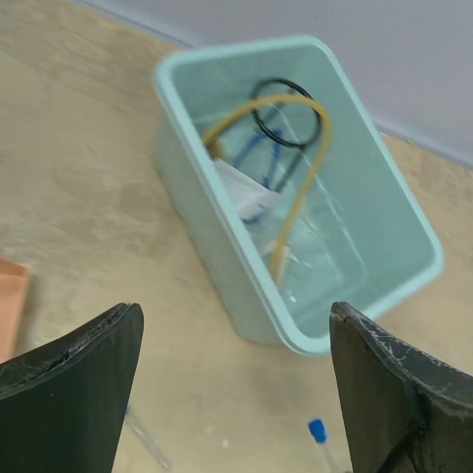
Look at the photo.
Operator: Suppose two copies of the blue cap at (315, 426) slid sideways at the same speed in opposite directions. Which way, left or right, is the one that exits the photo first going? Answer in JSON.
Robot: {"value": "right"}
Operator: If the gripper moves right in the camera's view, relative to the blue cap at (315, 426) is it heading away from it or toward it? Answer in JSON.
Robot: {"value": "toward it"}
